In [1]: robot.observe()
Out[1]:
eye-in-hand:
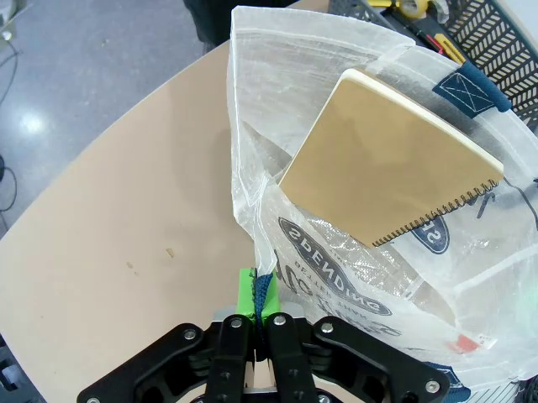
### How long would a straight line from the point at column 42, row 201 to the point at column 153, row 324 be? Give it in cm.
24.5 cm

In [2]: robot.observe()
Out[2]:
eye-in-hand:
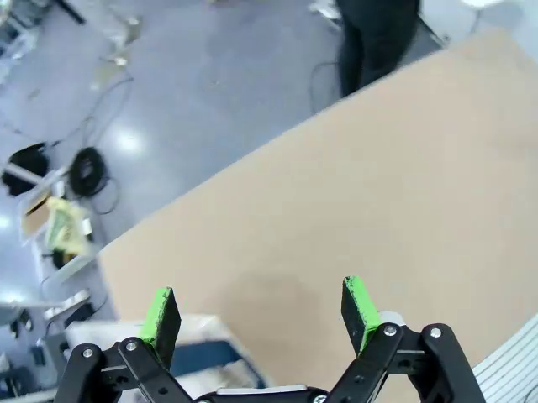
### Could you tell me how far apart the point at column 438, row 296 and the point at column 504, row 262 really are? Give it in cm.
15.4 cm

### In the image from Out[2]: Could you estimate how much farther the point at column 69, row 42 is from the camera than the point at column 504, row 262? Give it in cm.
208.0 cm

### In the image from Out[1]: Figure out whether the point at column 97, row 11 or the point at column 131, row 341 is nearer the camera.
the point at column 131, row 341

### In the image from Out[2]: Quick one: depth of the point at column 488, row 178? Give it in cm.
49.3 cm

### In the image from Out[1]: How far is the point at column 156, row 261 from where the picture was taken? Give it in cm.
35.9 cm

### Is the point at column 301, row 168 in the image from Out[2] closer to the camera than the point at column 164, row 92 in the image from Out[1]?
no

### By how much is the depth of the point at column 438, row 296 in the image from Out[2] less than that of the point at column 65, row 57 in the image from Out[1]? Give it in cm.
84.0 cm

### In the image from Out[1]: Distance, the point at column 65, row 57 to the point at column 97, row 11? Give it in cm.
35.0 cm

